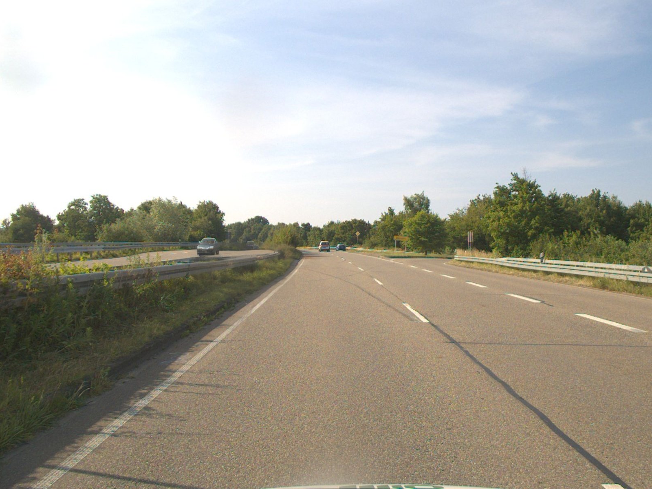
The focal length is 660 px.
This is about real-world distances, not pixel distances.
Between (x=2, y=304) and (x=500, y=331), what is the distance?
7708 mm

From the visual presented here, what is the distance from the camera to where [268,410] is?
6024 mm

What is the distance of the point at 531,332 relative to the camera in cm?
1108

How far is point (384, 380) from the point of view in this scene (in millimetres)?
7218

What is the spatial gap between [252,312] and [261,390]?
294 inches

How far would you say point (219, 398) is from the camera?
653 cm

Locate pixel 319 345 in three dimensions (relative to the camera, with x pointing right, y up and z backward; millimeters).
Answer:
(-94, -1447, -9903)

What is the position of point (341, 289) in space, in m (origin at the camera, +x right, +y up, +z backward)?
(0.51, -1.40, -21.60)

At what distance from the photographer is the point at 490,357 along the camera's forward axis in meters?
8.79

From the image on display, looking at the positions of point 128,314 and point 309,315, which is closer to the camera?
point 128,314

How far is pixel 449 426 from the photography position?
552 cm

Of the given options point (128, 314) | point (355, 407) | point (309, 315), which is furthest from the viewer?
point (309, 315)

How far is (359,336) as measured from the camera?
1075 centimetres

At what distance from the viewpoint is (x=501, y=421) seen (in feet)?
18.6

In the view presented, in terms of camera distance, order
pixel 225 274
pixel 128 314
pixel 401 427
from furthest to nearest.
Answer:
pixel 225 274, pixel 128 314, pixel 401 427

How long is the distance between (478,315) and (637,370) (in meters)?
5.91

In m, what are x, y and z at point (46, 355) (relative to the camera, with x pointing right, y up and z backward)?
(-3.06, -1.16, -7.36)

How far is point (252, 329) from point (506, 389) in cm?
573

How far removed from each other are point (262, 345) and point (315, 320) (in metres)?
3.30

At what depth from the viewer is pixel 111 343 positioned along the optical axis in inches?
331

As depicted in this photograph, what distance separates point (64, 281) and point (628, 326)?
383 inches

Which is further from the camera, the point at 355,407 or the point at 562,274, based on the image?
the point at 562,274
